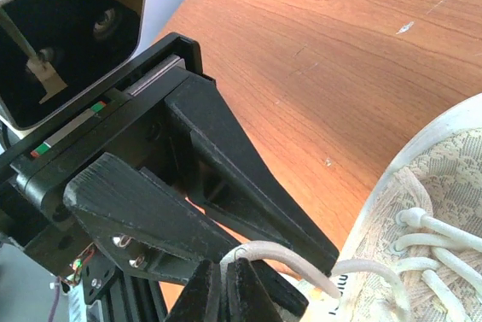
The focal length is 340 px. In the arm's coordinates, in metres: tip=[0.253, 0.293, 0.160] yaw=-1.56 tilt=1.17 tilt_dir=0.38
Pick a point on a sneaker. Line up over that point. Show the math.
Sneaker: pixel (434, 188)
Going straight down, the gripper lands at: (351, 314)
Offset right in the picture ≈ 0.046 m
Offset up in the picture ≈ 0.060 m
Picture right, in the arm's axes = (cos(yaw), sin(yaw)) = (cos(-1.56), sin(-1.56)) = (0.011, -1.000)
Picture up, in the arm's axes = (-sin(yaw), cos(yaw)) = (1.000, 0.011)
Move = offset right · picture right + offset up · picture up = 0.046 · (0.011, -1.000) + 0.060 · (1.000, 0.011) = (0.061, -0.045) m
Goal = tip + move = (0.253, 0.293) + (0.061, -0.045) = (0.314, 0.248) m
Length of the move = √(0.061² + (-0.045)²) = 0.076 m
Already lined up (within 0.02 m)? 0.076 ≥ 0.02, so no
